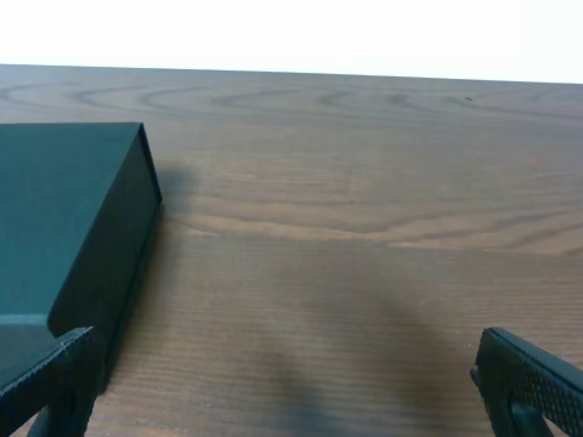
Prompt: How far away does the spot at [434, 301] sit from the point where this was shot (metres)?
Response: 0.28

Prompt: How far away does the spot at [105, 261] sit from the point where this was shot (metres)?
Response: 0.24

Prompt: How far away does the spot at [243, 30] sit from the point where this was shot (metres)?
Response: 0.55

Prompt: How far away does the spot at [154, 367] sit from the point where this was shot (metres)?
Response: 0.24

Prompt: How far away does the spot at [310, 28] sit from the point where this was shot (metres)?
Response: 0.54

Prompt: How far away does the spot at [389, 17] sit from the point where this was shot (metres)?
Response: 0.53

